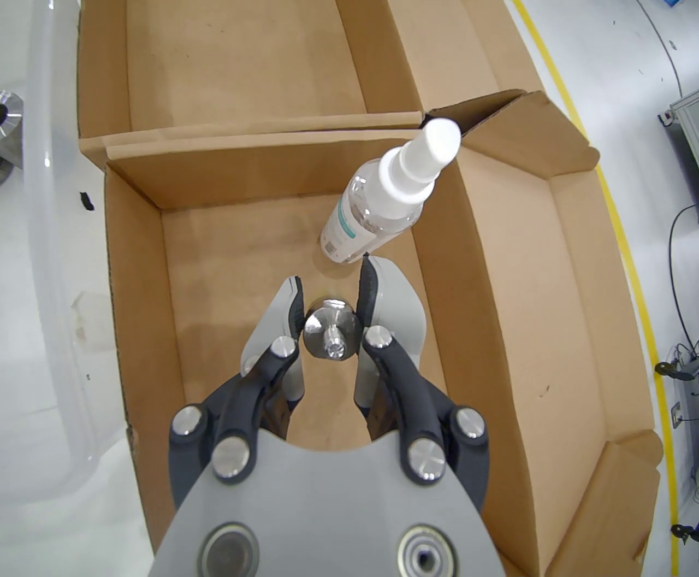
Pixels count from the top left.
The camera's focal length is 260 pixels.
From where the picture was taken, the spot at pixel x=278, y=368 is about 8.2 cm away.
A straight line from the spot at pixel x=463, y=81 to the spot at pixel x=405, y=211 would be 21.8 cm long.
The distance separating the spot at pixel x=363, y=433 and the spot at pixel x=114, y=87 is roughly 32.6 cm.
